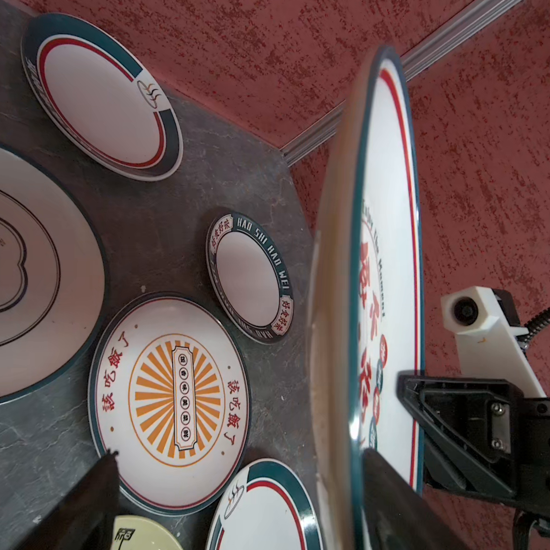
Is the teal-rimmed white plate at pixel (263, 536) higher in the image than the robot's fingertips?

no

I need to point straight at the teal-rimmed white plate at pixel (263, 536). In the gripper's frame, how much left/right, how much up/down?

right 0.027 metres, down 0.273 metres

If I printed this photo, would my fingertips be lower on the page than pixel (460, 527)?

no

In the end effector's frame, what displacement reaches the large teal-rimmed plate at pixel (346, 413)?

right 0.024 metres, up 0.031 metres, back 0.009 metres

